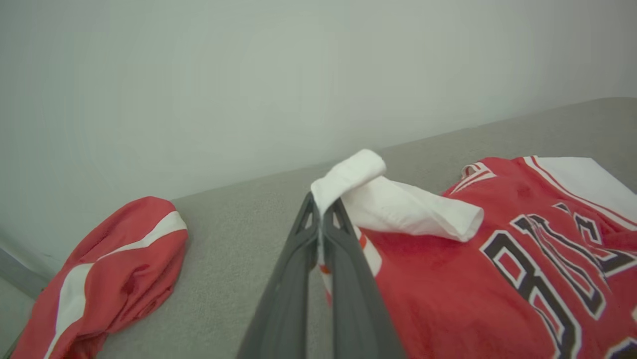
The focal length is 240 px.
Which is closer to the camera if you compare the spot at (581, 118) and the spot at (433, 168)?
The spot at (433, 168)

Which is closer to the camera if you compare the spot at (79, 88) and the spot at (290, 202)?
The spot at (290, 202)

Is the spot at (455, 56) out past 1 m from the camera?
No

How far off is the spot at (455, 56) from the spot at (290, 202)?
Approximately 0.462 m

